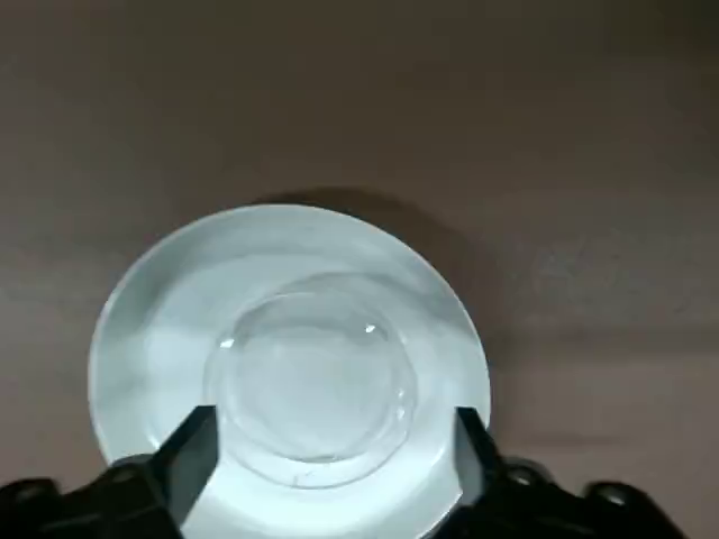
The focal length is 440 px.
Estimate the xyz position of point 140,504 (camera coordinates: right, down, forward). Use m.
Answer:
(-0.043, 0.044, 0.084)

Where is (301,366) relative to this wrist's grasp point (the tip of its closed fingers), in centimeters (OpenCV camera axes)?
(-2.1, -0.7, 5.5)

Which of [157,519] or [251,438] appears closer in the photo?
[157,519]

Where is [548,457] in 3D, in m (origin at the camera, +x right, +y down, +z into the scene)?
(0.095, 0.092, 0.219)

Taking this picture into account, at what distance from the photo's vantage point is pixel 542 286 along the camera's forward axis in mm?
203

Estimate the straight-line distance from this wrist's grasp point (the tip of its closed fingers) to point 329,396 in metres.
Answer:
0.059

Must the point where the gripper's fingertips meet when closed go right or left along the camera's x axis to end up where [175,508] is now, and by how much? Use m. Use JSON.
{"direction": "left", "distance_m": 0.039}

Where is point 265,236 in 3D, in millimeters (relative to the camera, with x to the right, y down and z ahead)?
(-43, -18, 195)

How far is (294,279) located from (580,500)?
140 mm

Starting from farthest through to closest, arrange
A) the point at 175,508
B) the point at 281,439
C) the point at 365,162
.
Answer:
the point at 281,439 → the point at 365,162 → the point at 175,508

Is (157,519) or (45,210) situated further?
(45,210)

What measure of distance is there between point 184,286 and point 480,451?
0.149 meters

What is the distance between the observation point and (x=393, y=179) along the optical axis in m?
0.197

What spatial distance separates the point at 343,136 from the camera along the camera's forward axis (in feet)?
0.637

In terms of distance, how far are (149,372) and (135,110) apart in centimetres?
12.3

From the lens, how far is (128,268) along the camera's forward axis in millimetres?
210

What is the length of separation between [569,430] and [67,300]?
0.845 feet

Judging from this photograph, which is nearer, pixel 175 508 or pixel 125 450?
pixel 175 508

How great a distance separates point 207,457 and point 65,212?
0.147 meters

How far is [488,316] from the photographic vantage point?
207 millimetres

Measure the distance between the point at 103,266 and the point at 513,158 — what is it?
0.654 feet

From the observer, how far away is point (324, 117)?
193 mm

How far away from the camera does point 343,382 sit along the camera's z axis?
21.2 centimetres

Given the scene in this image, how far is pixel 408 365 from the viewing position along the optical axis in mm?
207

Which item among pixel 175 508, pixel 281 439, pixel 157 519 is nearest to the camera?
pixel 157 519

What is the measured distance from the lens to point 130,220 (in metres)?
0.205

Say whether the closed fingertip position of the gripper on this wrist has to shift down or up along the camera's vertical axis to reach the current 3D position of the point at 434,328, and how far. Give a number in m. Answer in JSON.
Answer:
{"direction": "up", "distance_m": 0.026}
